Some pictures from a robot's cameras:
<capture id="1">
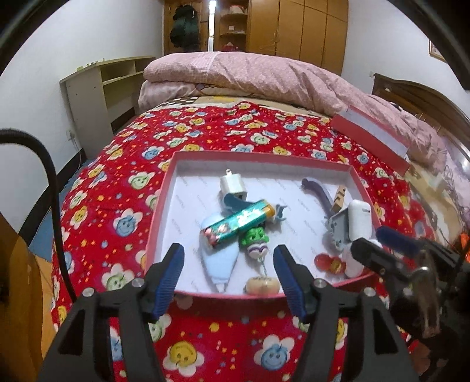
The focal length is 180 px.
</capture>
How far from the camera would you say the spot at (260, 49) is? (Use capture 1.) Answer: About 194.5 cm
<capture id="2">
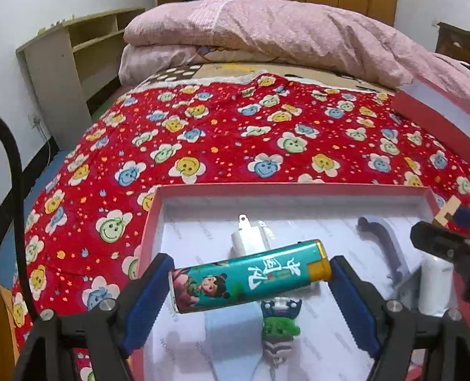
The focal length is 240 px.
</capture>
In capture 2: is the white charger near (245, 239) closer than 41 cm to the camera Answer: Yes
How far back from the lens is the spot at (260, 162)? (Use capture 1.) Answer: About 24.5 cm
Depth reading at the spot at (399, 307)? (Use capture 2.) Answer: About 6.2 cm
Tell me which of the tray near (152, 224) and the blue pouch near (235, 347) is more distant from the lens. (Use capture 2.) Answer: The tray
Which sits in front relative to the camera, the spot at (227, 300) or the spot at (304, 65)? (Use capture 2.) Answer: The spot at (227, 300)
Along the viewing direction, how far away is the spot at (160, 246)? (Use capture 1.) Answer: About 17.6 cm
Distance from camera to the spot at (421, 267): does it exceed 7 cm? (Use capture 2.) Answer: Yes
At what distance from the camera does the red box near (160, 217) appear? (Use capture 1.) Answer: About 18.5 cm
